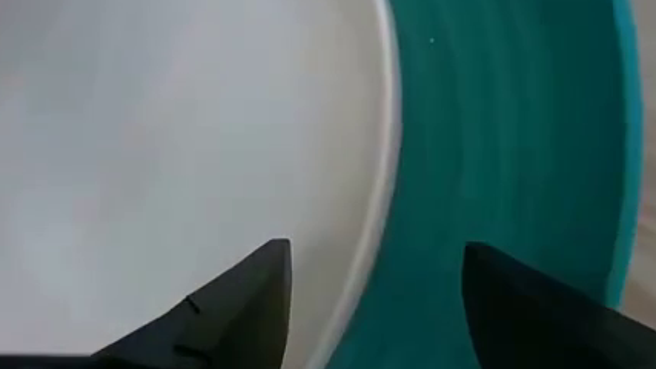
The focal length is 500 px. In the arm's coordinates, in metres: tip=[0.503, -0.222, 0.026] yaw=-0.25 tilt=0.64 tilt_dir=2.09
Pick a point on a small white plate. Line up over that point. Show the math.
Small white plate: pixel (135, 149)
Going straight down, the gripper lands at: (400, 263)
Gap right in the picture ≈ -0.085 m
Gap up in the picture ≈ 0.035 m
Picture right, in the arm's axes = (cos(yaw), sin(yaw)) = (cos(-0.25), sin(-0.25)) = (0.969, -0.247)
Picture up, in the arm's axes = (-sin(yaw), cos(yaw)) = (0.247, 0.969)
Move = gap right * picture right + gap up * picture up = -0.085 * (0.969, -0.247) + 0.035 * (0.247, 0.969) = (-0.074, 0.055) m
New position = tip + move = (0.503, -0.222) + (-0.074, 0.055) = (0.429, -0.167) m
Distance to move = sqrt((-0.074)^2 + 0.055^2) = 0.092 m
Already lined up (within 0.02 m)? 0.092 >= 0.02, so no
